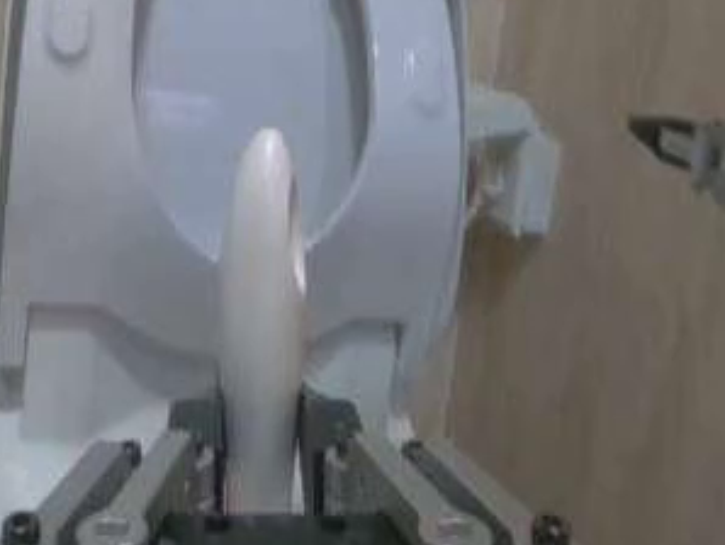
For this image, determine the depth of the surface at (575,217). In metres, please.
1.017 m.

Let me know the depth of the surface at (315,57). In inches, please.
Approximately 26.9 in.

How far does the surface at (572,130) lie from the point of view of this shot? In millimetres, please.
1031 mm or so.

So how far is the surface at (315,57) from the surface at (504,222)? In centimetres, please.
Approximately 43.1 cm.

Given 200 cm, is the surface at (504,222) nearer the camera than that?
yep

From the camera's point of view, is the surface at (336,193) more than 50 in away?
nope

